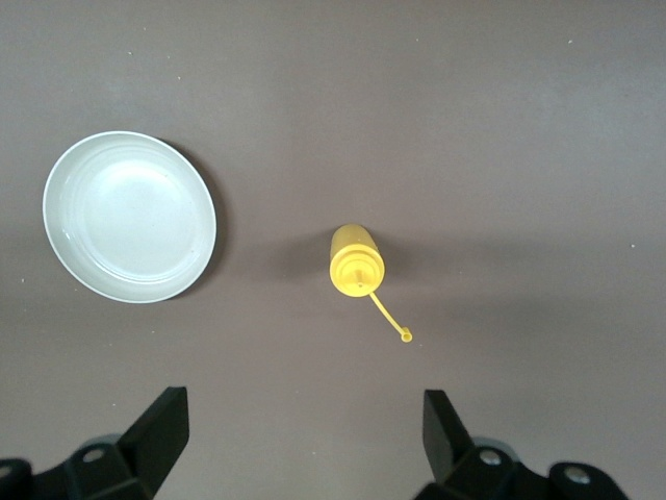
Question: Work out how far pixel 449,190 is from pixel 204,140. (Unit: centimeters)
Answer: Approximately 28.8 centimeters.

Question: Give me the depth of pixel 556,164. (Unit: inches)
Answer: Approximately 18.1 inches.

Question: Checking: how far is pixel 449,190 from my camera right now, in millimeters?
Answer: Approximately 467 millimeters.

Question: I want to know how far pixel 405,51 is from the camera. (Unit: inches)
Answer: Approximately 17.2 inches.

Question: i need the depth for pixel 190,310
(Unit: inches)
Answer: Approximately 20.0 inches.

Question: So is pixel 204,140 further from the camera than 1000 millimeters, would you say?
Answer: No.

